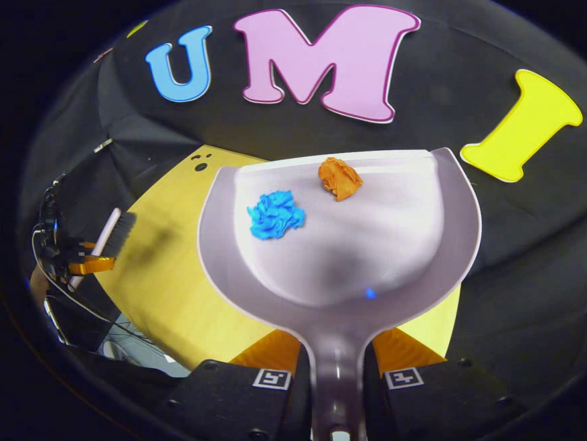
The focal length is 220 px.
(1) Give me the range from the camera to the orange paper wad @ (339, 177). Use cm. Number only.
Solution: 16.1
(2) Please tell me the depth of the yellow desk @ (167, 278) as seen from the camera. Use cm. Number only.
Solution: 32.3
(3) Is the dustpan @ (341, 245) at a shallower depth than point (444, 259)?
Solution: no
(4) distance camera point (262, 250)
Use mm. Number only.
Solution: 164
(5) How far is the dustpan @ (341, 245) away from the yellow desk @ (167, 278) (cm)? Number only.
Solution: 32.9
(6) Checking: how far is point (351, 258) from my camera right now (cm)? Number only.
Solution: 14.4
